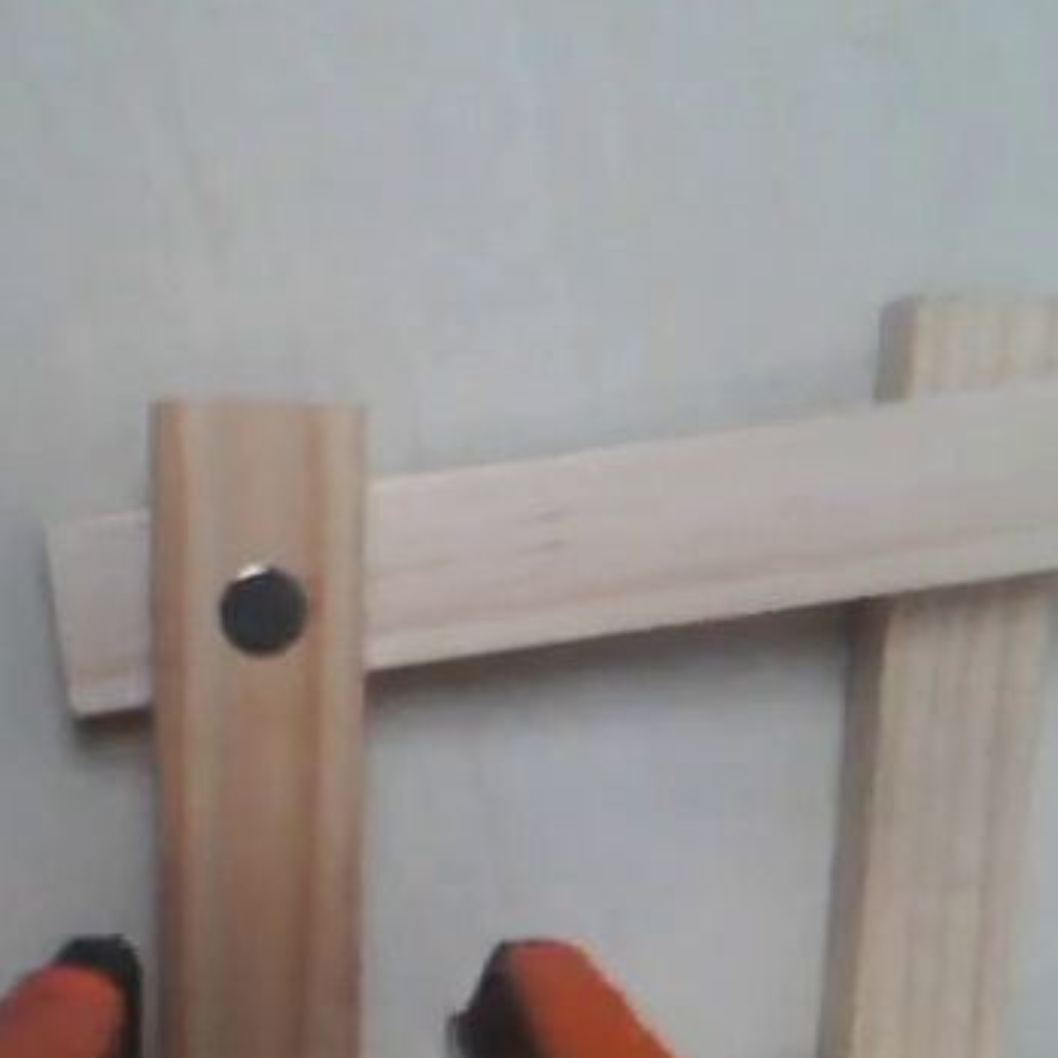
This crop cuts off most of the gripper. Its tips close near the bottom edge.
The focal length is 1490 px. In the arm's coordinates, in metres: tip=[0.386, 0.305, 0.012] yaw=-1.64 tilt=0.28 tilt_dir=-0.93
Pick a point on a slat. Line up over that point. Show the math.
Slat: pixel (256, 478)
Where the gripper would land: (303, 1013)
Gap right in the picture ≈ -0.004 m
Gap up in the picture ≈ 0.046 m
Picture right, in the arm's axes = (cos(yaw), sin(yaw)) = (cos(-1.64), sin(-1.64)) = (-0.069, -0.998)
Picture up, in the arm's axes = (-sin(yaw), cos(yaw)) = (0.998, -0.069)
Move = gap right × picture right + gap up × picture up = -0.004 × (-0.069, -0.998) + 0.046 × (0.998, -0.069) = (0.046, 0.001) m
Goal = tip + move = (0.386, 0.305) + (0.046, 0.001) = (0.432, 0.306) m
Distance to move = √(0.046² + 0.001²) = 0.046 m
Already lined up (within 0.02 m)? 0.046 ≥ 0.02, so no
